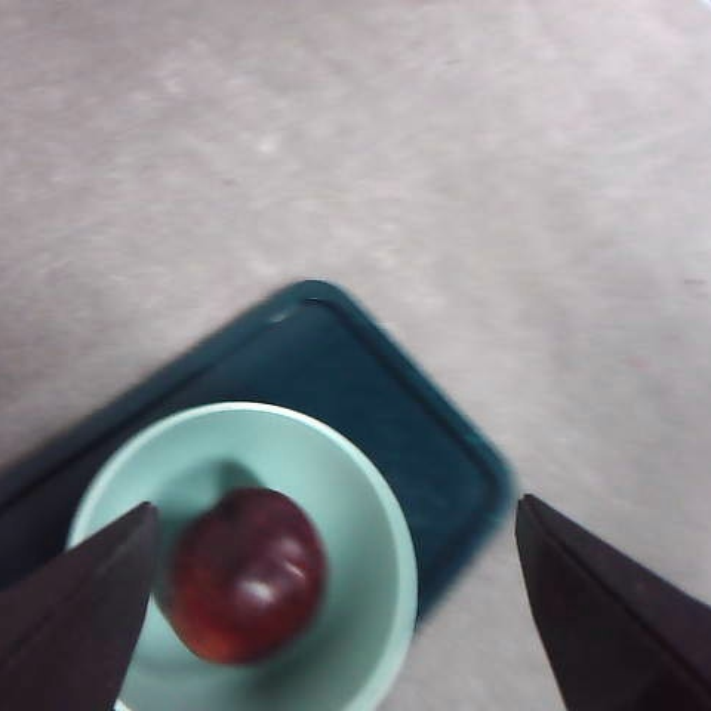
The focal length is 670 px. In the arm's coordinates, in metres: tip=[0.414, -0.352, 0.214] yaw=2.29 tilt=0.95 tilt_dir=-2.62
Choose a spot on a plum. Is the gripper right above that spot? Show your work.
Plum: pixel (249, 575)
Where the gripper would land: (234, 655)
Gap right in the picture ≈ 0.001 m
Gap up in the picture ≈ 0.024 m
Picture right, in the arm's axes = (cos(yaw), sin(yaw)) = (cos(2.29), sin(2.29)) = (-0.659, 0.752)
Picture up, in the arm's axes = (-sin(yaw), cos(yaw)) = (-0.752, -0.659)
Move = gap right * picture right + gap up * picture up = 0.001 * (-0.659, 0.752) + 0.024 * (-0.752, -0.659) = (-0.019, -0.015) m
Goal = tip + move = (0.414, -0.352) + (-0.019, -0.015) = (0.395, -0.367) m
Length of the move = sqrt((-0.019)^2 + (-0.015)^2) = 0.024 m
Lined up (within 0.02 m)? 0.024 >= 0.02, so no
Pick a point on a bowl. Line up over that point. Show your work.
Bowl: pixel (365, 502)
Where the gripper would land: (234, 655)
Gap right in the picture ≈ 0.047 m
Gap up in the picture ≈ 0.056 m
Picture right, in the arm's axes = (cos(yaw), sin(yaw)) = (cos(2.29), sin(2.29)) = (-0.659, 0.752)
Picture up, in the arm's axes = (-sin(yaw), cos(yaw)) = (-0.752, -0.659)
Move = gap right * picture right + gap up * picture up = 0.047 * (-0.659, 0.752) + 0.056 * (-0.752, -0.659) = (-0.073, -0.002) m
Goal = tip + move = (0.414, -0.352) + (-0.073, -0.002) = (0.341, -0.354) m
Length of the move = sqrt((-0.073)^2 + (-0.002)^2) = 0.073 m
Already lined up (within 0.02 m)? 0.073 >= 0.02, so no
